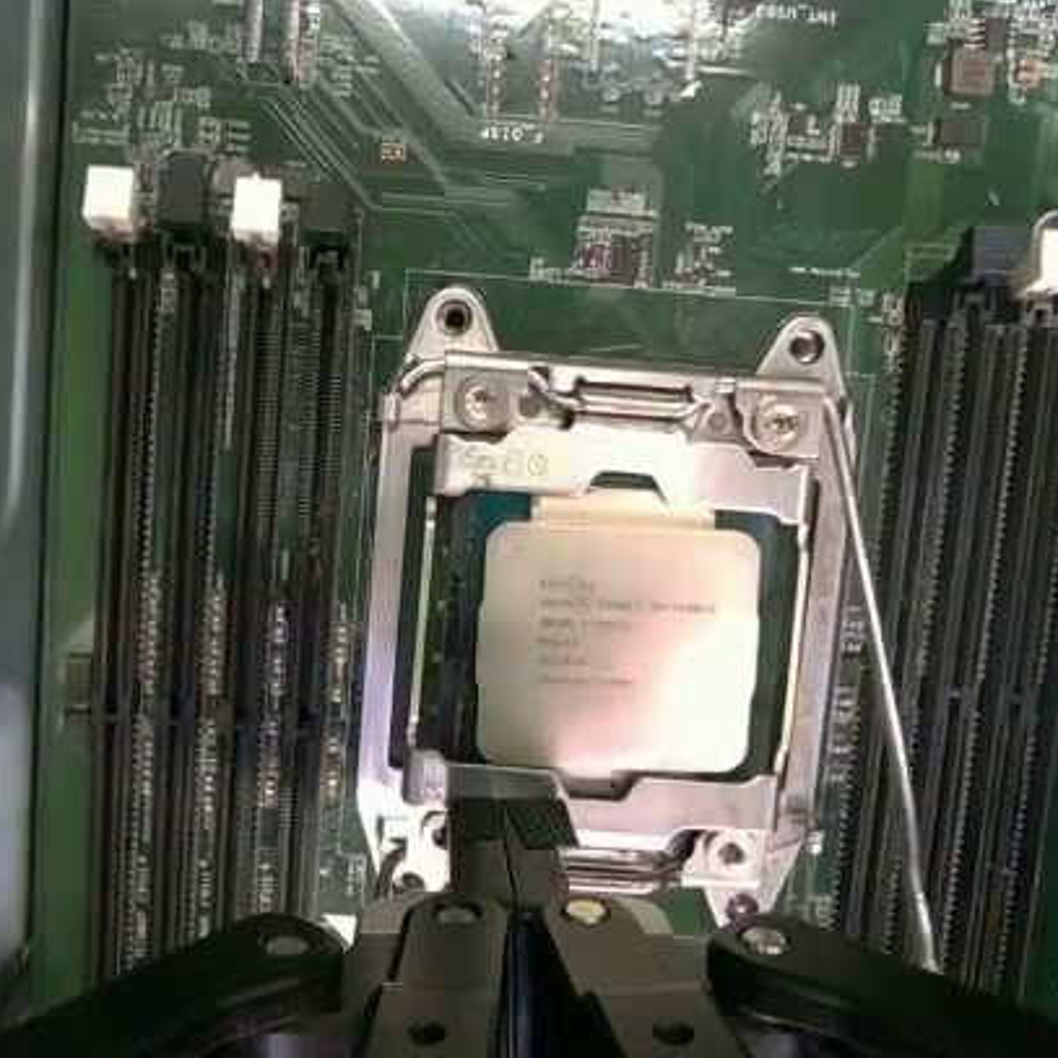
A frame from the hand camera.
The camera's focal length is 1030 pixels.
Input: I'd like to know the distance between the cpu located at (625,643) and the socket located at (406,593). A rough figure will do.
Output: about 4cm
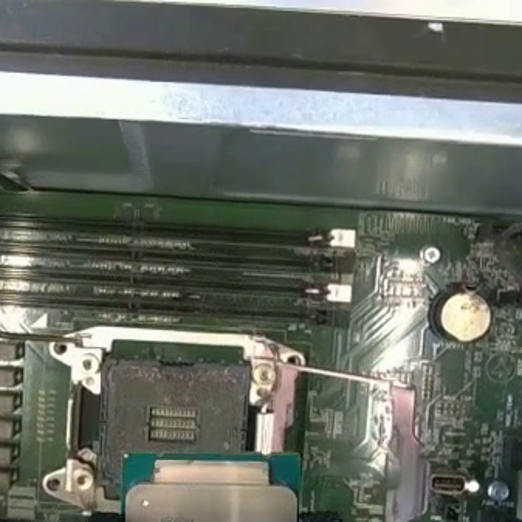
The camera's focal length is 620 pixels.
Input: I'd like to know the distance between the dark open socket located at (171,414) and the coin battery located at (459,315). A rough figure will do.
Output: about 12cm
